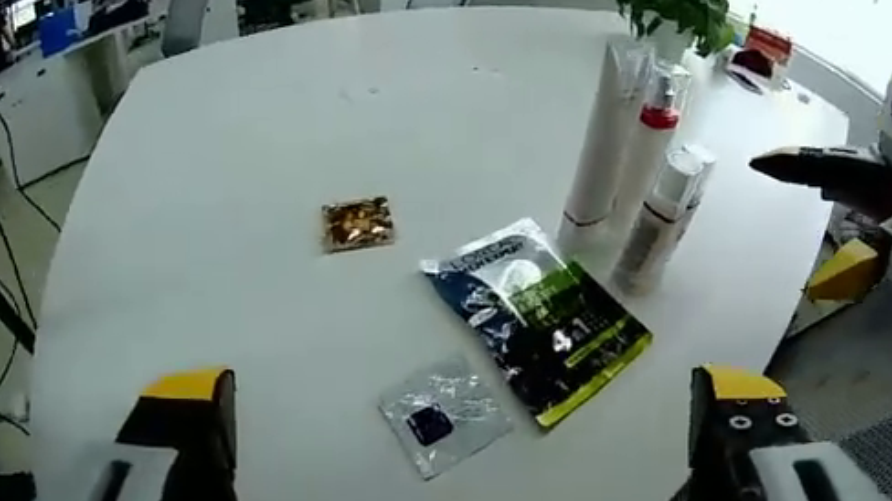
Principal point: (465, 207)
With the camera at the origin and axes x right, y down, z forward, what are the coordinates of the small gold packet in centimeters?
[-9.9, 2.2, 34.3]
